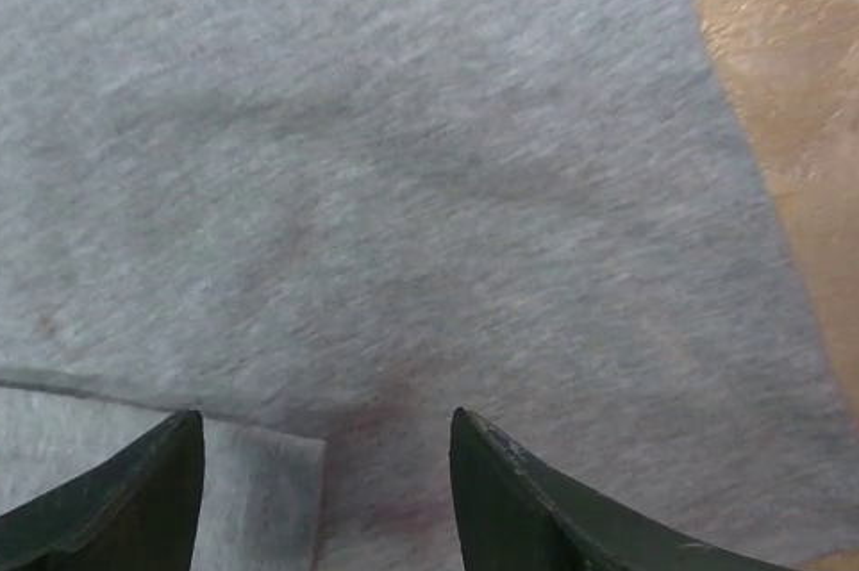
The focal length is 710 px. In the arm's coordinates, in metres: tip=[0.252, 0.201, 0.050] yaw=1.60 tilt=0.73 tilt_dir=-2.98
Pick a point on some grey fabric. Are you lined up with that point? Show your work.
Grey fabric: at (336, 172)
Spot straight below the gripper: (341, 391)
Offset right in the picture: about -0.001 m
Offset up in the picture: about 0.055 m
Picture right, in the arm's axes = (cos(yaw), sin(yaw)) = (cos(1.60), sin(1.60)) = (-0.029, 1.000)
Picture up, in the arm's axes = (-sin(yaw), cos(yaw)) = (-1.000, -0.029)
Move = offset right * picture right + offset up * picture up = -0.001 * (-0.029, 1.000) + 0.055 * (-1.000, -0.029) = (-0.055, -0.003) m
Target = tip + move = (0.252, 0.201) + (-0.055, -0.003) = (0.197, 0.198) m
Distance to move = sqrt((-0.055)^2 + (-0.003)^2) = 0.055 m
Lined up (within 0.02 m)? 0.055 >= 0.02, so no
